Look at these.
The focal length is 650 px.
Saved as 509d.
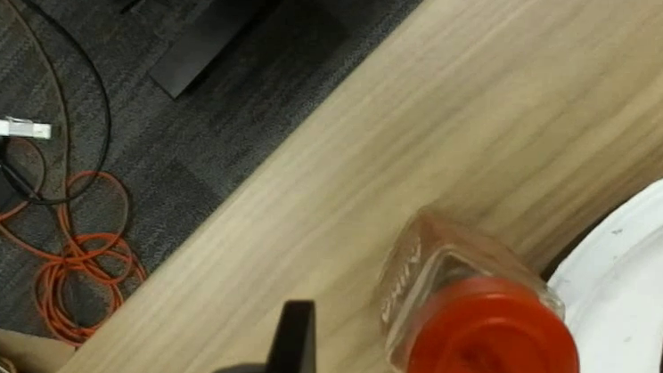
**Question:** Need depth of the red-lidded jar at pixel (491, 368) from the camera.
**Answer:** 6 inches.

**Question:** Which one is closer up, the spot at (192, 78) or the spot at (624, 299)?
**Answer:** The spot at (624, 299).

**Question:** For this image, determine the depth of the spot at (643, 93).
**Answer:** 10 inches.

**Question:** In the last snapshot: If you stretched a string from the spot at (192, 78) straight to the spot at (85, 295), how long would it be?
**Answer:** 20 inches.

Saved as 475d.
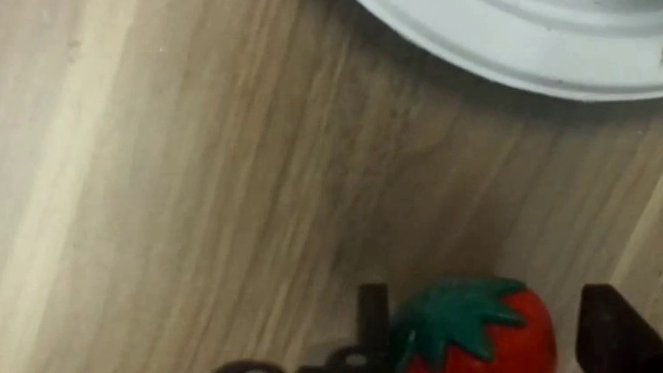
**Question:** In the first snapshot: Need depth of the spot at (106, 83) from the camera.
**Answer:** 53 inches.

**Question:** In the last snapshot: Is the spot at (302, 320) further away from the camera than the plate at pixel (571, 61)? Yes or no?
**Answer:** Yes.

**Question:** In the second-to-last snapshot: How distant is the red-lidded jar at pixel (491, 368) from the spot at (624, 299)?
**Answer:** 5 inches.

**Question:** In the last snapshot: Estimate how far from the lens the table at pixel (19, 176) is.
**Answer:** 7 inches.

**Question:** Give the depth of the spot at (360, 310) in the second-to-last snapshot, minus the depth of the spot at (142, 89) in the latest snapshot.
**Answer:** 4 inches.

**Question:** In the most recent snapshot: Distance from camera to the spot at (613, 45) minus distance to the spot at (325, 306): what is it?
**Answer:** -1 inch.

